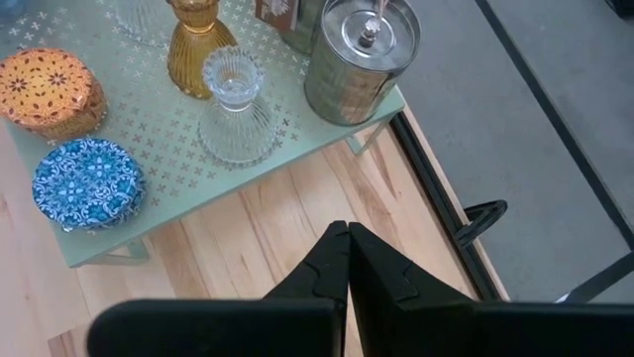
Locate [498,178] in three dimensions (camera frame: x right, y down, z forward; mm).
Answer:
(845, -5, 1480)

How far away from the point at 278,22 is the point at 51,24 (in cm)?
19.8

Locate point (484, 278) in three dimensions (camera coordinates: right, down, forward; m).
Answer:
(0.231, 0.135, 0.437)

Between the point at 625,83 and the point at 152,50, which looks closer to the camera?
the point at 152,50

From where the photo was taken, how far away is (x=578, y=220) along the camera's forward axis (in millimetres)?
1492

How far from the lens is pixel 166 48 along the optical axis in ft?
0.96

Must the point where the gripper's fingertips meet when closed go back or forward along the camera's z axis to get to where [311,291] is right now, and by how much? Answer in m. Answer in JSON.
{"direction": "back", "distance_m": 0.049}

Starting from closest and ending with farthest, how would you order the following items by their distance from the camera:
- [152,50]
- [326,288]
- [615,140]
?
1. [326,288]
2. [152,50]
3. [615,140]

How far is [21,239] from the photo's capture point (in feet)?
1.18

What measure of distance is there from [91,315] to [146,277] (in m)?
0.07

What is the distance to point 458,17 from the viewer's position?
5.675 feet

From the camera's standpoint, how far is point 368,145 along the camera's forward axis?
451mm

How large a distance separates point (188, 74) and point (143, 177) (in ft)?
0.31

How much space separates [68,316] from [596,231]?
196.5 centimetres

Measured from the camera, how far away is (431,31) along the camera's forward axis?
1.66 m

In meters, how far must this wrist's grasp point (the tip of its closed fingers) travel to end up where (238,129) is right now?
0.16

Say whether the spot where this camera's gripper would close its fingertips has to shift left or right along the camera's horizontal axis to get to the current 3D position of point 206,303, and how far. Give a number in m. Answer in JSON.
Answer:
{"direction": "left", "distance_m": 0.023}

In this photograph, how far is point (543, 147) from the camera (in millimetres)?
1583

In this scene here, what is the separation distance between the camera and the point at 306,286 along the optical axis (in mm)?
62

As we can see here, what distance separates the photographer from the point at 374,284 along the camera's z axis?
0.231ft

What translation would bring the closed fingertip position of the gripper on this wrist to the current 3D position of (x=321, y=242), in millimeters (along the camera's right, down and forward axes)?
(-10, -1, -22)

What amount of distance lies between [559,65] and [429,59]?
798 mm

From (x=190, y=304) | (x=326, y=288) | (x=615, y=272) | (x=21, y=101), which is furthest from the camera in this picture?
(x=615, y=272)

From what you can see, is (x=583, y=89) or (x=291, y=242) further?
(x=583, y=89)

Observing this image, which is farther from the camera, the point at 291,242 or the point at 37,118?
the point at 291,242

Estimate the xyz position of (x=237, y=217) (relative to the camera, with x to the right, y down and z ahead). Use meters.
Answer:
(-0.104, 0.049, 0.413)

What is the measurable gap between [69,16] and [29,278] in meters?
0.28
